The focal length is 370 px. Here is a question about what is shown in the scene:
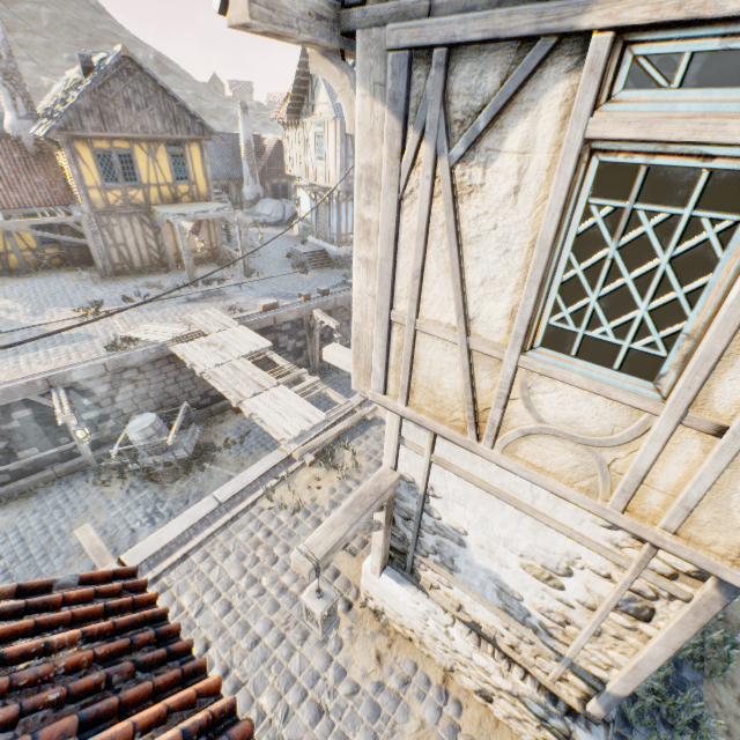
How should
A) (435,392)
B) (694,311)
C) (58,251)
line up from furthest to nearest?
1. (58,251)
2. (435,392)
3. (694,311)

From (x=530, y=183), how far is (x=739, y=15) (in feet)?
3.19

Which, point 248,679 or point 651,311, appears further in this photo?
point 248,679

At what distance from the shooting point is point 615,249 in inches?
84.0

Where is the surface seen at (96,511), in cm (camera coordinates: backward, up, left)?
(-1091, -418, 807)

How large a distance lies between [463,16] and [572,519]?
12.3 ft

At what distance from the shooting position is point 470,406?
319cm

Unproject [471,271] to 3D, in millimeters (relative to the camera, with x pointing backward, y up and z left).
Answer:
(-2729, 729, -746)

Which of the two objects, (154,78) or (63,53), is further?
(63,53)

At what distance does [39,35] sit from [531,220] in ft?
390

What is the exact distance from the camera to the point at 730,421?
212 cm

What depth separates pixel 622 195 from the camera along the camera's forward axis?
2.02m

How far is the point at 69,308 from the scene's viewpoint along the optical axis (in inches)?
591

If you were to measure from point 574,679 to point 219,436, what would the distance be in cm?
1253

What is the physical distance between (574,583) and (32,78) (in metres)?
97.9

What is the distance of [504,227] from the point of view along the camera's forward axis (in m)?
2.46

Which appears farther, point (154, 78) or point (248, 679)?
point (154, 78)

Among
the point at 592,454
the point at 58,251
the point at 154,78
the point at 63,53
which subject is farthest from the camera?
the point at 63,53

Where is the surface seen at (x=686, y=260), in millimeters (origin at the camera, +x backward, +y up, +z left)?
(-1965, 580, -1679)

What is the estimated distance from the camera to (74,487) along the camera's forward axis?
11602 millimetres

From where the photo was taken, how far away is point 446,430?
344cm

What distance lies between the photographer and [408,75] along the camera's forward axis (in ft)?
7.97

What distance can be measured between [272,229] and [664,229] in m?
29.7
